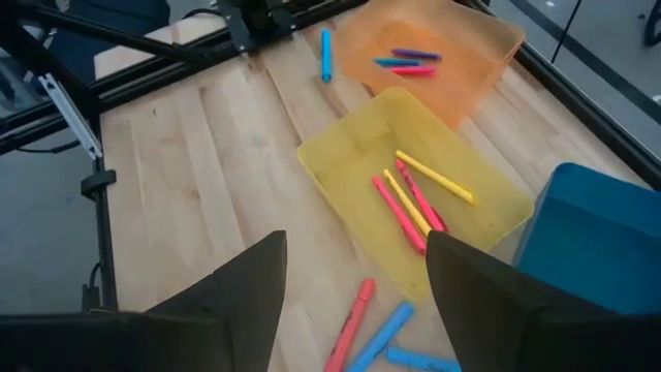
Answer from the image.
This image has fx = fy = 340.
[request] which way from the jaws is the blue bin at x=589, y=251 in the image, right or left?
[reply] right
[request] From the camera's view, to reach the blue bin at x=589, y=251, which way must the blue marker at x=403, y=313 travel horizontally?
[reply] right
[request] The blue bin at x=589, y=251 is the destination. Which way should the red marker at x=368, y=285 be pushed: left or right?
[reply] right
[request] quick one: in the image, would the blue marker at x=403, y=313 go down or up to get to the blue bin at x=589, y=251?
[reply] up
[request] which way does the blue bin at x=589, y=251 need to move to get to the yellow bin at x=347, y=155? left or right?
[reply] left
